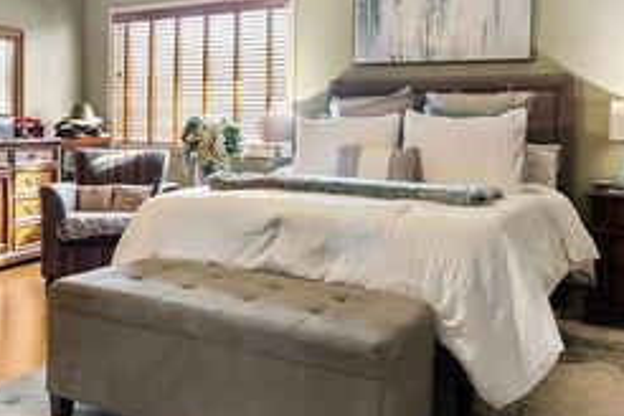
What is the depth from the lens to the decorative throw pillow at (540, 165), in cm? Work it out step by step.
Edge pixels: (545, 144), (545, 186)
Actual size parallel to the image plane ≈ 24.5 cm
Size in pixels = 186 − 144 = 42 px
Focal length ≈ 620 px
Depth = focal length × actual size / size in pixels = 620 × 24.5 / 42 = 361.7 cm
